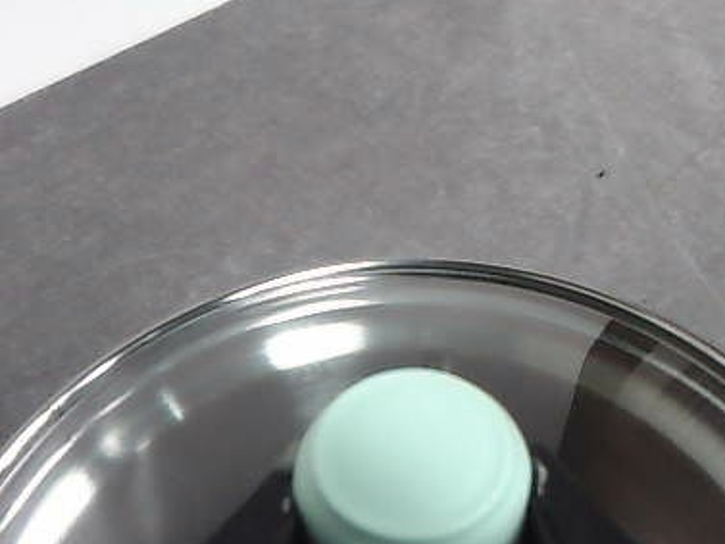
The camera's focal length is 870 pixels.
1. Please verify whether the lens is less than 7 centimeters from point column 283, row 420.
no
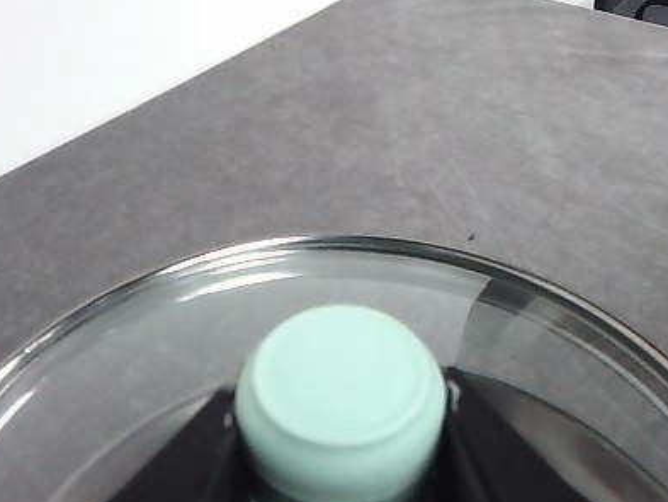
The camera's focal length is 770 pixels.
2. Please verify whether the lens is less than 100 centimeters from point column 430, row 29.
yes
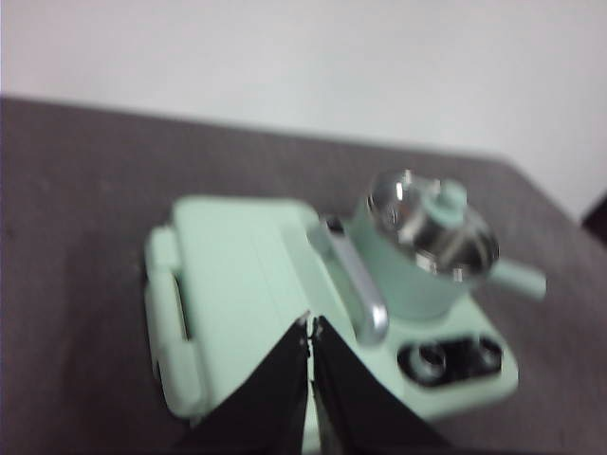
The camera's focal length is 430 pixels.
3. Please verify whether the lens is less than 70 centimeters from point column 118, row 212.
yes
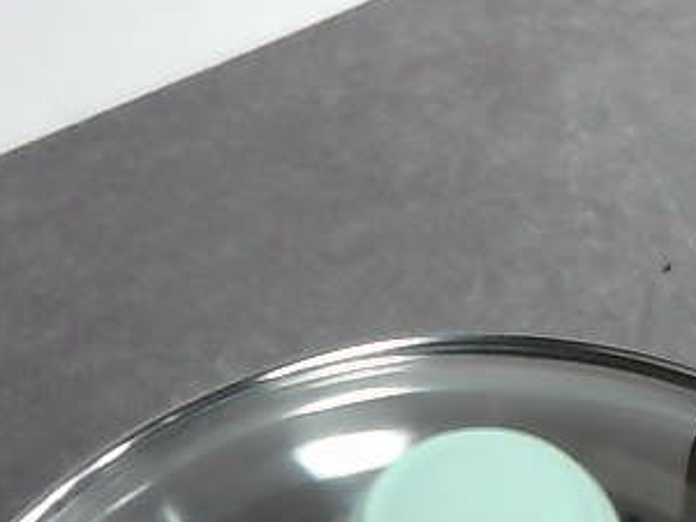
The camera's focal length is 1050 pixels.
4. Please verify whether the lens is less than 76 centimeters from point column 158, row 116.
yes
